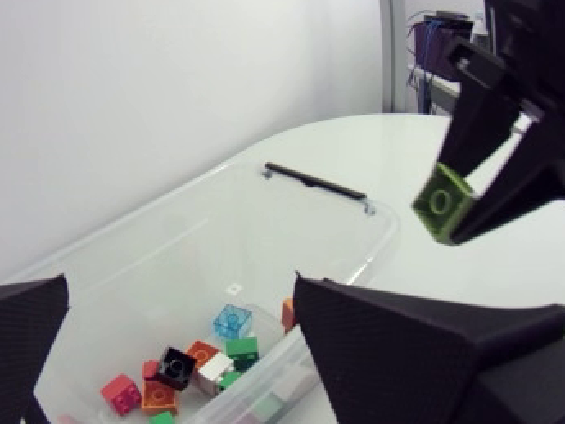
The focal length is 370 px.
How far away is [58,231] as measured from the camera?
0.512m

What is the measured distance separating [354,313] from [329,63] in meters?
1.101

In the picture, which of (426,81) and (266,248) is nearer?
(266,248)

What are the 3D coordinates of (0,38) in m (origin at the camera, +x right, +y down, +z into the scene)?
(-0.355, -0.232, 0.343)

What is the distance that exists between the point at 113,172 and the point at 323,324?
562 mm

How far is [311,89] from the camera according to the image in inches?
40.30

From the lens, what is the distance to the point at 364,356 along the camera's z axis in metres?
0.080

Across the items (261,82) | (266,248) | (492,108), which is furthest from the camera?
(261,82)

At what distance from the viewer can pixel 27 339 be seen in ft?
0.226

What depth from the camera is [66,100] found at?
0.461 m

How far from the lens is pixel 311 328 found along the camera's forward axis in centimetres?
10.7

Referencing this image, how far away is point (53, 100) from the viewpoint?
0.443 m

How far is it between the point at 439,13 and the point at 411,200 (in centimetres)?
103.6

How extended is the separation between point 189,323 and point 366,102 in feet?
4.003

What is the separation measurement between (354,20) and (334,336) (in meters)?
1.285

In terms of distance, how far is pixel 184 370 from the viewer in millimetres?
323

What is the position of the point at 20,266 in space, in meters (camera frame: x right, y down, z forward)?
(-0.399, 0.092, 0.468)

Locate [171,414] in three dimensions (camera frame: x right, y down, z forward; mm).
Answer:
(-86, 181, 282)

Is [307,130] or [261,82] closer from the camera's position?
[261,82]

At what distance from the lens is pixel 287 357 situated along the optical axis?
0.188 m

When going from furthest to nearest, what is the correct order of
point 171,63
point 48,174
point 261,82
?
point 261,82 → point 171,63 → point 48,174

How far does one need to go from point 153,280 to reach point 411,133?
2.468ft

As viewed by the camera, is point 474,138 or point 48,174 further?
point 48,174
